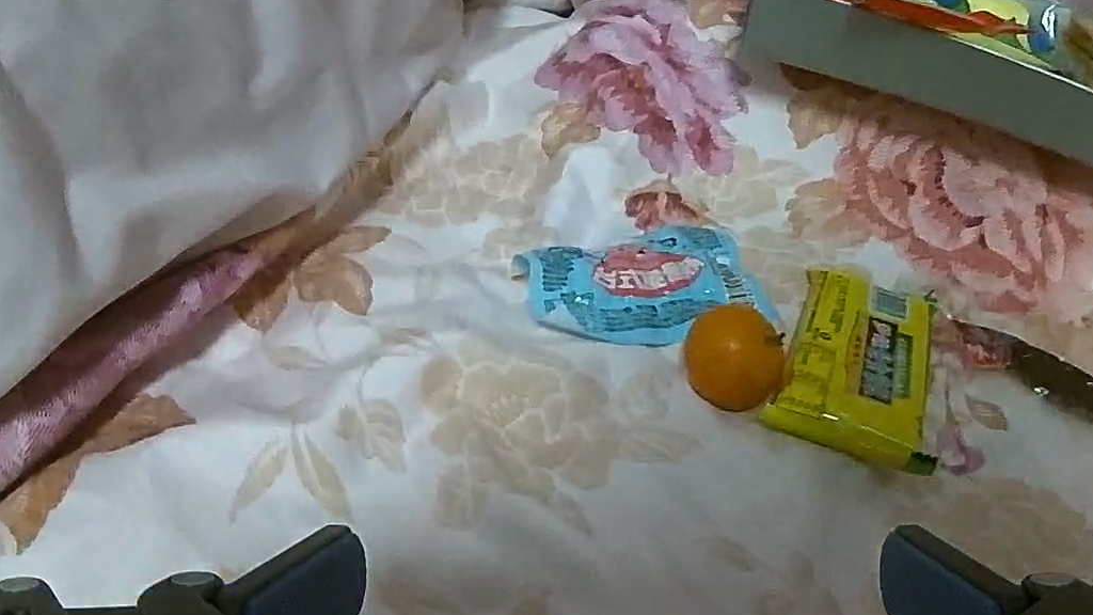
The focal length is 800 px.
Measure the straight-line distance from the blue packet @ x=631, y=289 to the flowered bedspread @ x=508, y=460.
About 9.0 centimetres
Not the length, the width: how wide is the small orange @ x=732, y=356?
About 3.7 centimetres
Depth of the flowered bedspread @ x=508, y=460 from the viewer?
About 23.1 centimetres
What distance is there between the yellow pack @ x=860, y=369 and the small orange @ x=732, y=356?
About 5.0 centimetres
